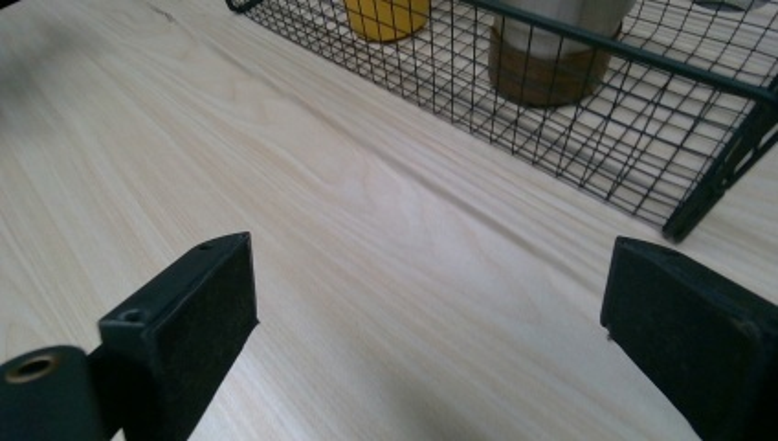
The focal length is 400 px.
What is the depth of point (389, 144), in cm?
23.2
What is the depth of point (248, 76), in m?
0.29
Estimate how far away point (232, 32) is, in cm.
32.9
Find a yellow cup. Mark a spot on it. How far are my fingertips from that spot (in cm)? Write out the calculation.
Where the fingertips would meet: pixel (420, 243), depth ~ 11.2 cm
Yellow cup: pixel (384, 21), depth ~ 27.3 cm
Ahead = object depth - fingertip depth = 27.3 - 11.2 = 16.1 cm
Right of the fingertips ~ -1.2 cm
Down from the fingertips ~ -14.3 cm
Straight-line distance = sqrt(ahead**2 + right**2 + down**2) = sqrt(16.1**2 + (-1.2)**2 + (-14.3)**2) = 21.6 cm
